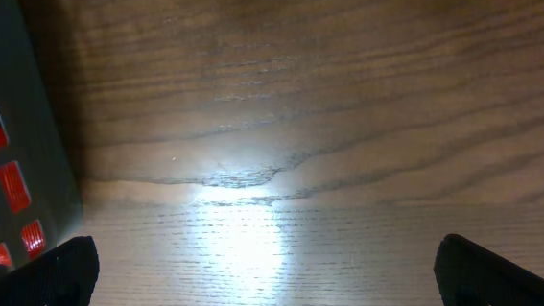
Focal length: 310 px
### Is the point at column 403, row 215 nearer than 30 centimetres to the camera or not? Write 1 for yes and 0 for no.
1

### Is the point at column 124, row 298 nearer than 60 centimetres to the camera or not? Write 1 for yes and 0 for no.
1

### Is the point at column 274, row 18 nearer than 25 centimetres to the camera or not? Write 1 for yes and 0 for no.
1

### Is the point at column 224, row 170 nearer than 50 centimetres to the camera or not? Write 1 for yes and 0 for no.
1

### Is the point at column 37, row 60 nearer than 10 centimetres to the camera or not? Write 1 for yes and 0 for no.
0

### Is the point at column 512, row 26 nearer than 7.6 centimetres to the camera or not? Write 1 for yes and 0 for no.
0

